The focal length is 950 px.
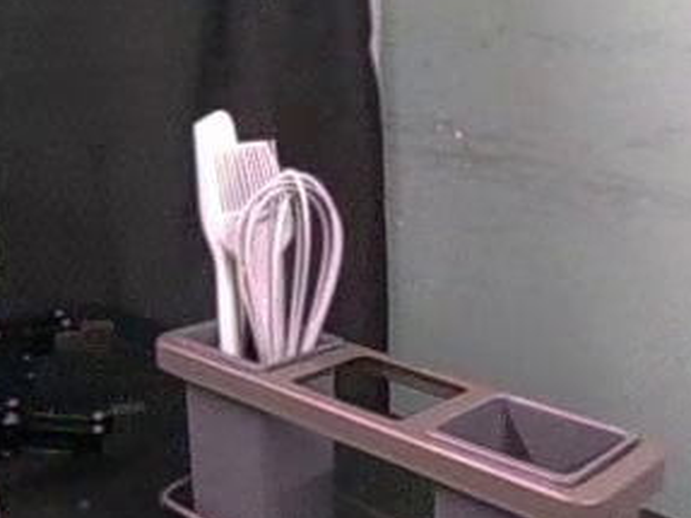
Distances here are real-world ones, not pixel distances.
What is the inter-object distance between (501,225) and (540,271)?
6.6 cm

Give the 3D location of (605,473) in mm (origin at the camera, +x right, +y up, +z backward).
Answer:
(88, -73, -312)

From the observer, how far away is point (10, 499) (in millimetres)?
624

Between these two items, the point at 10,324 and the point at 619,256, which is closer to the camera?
the point at 10,324

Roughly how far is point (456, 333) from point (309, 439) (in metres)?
0.67

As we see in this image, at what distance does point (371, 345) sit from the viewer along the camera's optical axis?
1.13 m

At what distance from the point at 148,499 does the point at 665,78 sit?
0.57 metres

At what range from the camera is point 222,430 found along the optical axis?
1.434 ft

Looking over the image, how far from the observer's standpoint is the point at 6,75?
0.93 meters

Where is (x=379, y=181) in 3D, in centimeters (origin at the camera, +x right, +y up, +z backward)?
(4.1, 8.9, -109.8)

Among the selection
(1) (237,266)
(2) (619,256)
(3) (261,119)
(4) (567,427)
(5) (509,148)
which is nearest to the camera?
(4) (567,427)

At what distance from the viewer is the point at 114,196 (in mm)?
1013

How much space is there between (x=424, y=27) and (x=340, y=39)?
0.308 feet

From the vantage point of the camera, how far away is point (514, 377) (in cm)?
103.5

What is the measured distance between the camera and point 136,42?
3.213ft

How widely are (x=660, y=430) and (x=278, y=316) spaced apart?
599 mm

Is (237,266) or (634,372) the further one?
(634,372)

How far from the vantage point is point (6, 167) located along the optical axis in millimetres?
948

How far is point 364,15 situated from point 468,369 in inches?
16.34

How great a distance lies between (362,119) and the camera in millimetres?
1076

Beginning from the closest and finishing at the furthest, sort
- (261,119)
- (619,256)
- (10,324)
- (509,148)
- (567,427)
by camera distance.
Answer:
(567,427) → (10,324) → (619,256) → (509,148) → (261,119)

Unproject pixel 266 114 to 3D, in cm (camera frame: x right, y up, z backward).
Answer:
(-8.4, 15.8, -105.6)

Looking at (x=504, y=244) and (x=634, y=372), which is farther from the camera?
(x=504, y=244)
